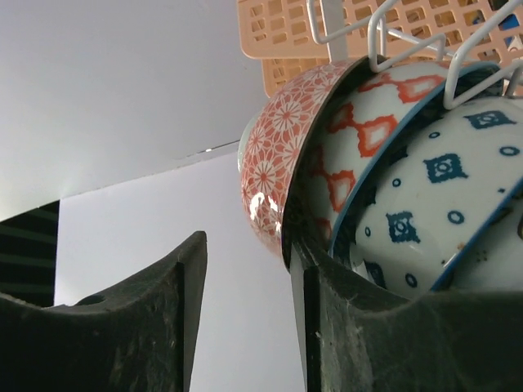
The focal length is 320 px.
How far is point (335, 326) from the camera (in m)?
0.064
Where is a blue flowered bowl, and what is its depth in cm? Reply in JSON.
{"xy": [444, 179], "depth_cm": 10.1}
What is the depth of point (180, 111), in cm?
55.0
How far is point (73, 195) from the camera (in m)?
0.809
